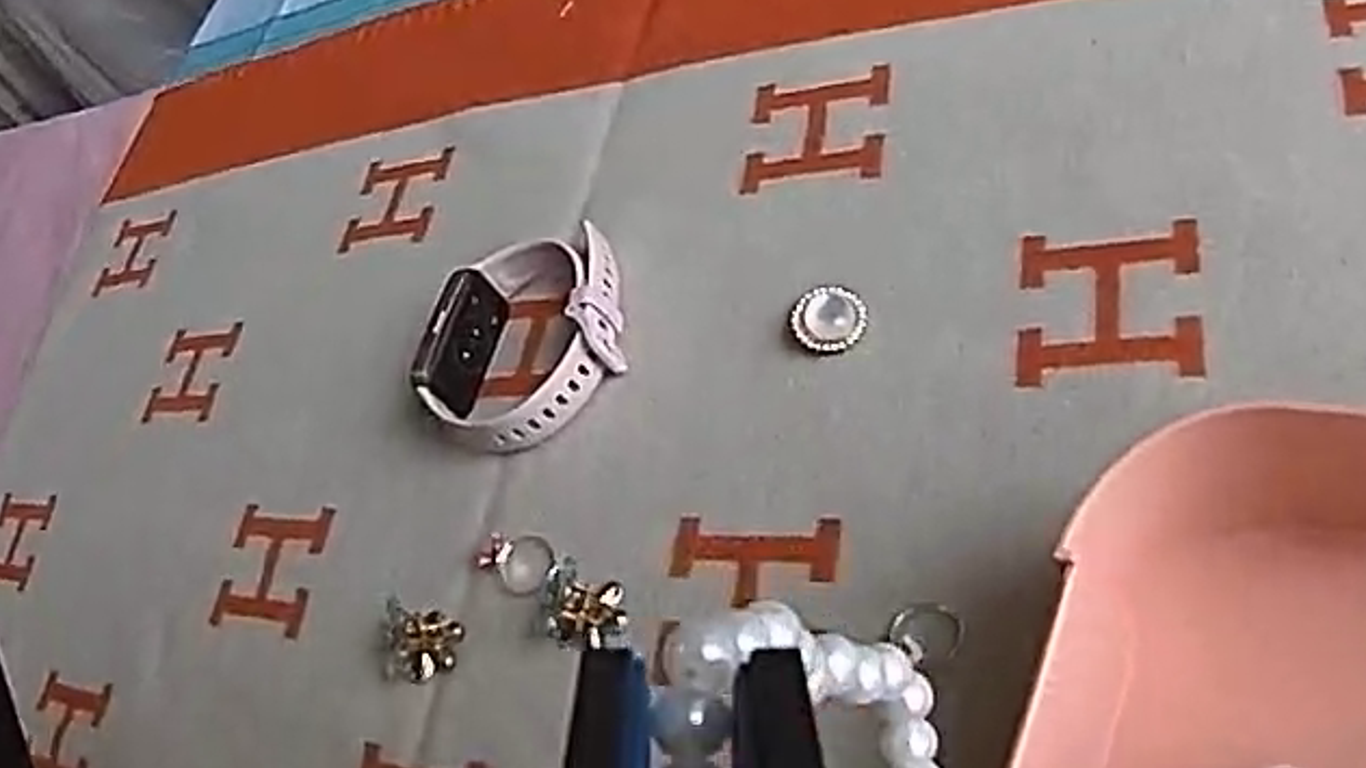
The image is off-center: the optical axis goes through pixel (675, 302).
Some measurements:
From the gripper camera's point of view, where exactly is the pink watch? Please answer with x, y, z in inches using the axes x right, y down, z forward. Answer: [-1.3, -0.8, 15.7]
